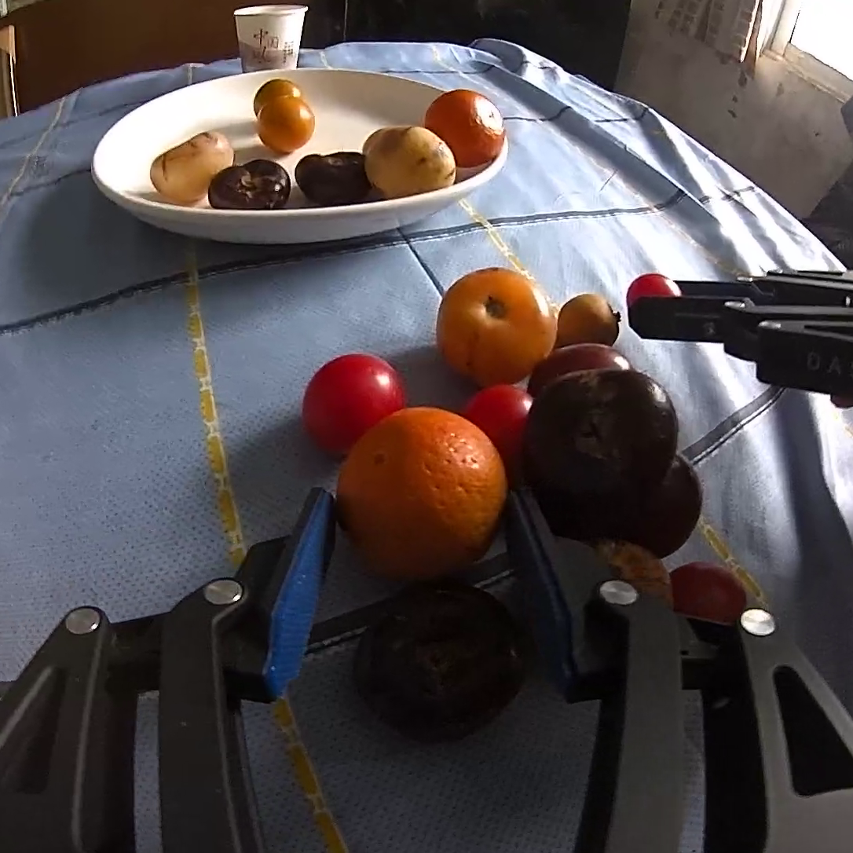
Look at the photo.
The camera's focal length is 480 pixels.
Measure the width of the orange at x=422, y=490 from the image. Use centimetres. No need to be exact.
Close to 4 cm.

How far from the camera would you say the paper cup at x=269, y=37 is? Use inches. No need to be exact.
Around 14 in.

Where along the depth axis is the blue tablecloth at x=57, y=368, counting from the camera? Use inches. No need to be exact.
6 in.

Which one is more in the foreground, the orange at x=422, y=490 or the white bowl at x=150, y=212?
Closer: the orange

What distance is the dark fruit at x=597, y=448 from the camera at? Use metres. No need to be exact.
I'd say 0.12 m.

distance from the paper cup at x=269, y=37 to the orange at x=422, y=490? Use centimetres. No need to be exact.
Somewhere around 45 cm.

